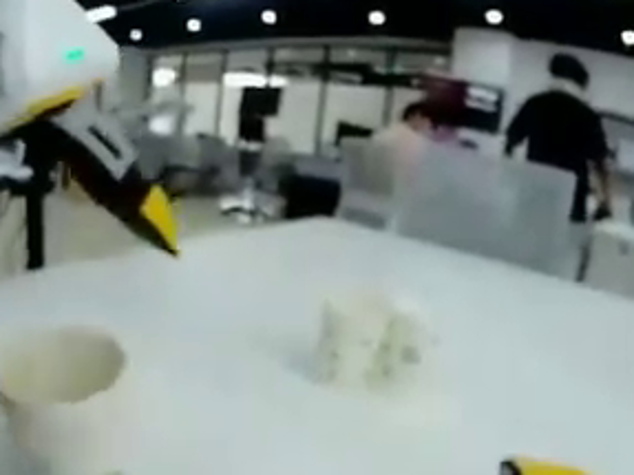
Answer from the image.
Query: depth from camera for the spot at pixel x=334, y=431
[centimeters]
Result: That's 36.5 cm.
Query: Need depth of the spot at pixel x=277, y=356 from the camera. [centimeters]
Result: Close to 48.4 cm.
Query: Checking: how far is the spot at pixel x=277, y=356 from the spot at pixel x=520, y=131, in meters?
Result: Roughly 2.238 m.
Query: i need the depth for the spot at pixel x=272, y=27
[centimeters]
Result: Its depth is about 557.3 cm.
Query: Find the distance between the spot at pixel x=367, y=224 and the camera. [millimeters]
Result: The camera is 2563 mm from the spot at pixel x=367, y=224.
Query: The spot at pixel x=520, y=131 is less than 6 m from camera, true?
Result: yes
